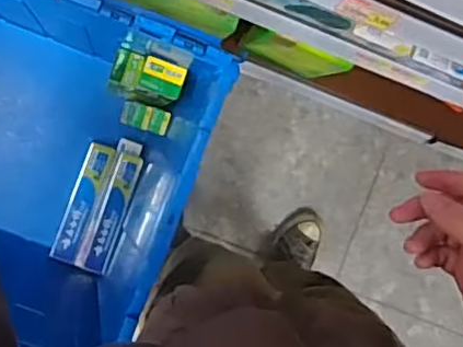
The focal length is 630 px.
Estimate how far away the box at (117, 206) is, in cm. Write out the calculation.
Opposite edges: (133, 154), (94, 274)
Real size: about 19.3 cm
Apparent size = sqrt((133 - 94)^2 + (274 - 154)^2) = 126 px
Depth = focal length * real size / apparent size = 630 * 19.3 / 126 = 96.5 cm
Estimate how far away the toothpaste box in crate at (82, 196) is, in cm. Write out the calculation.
Opposite edges: (105, 144), (60, 261)
Real size: about 19.9 cm
Apparent size = sqrt((105 - 60)^2 + (261 - 144)^2) = 125 px
Depth = focal length * real size / apparent size = 630 * 19.9 / 125 = 100.3 cm
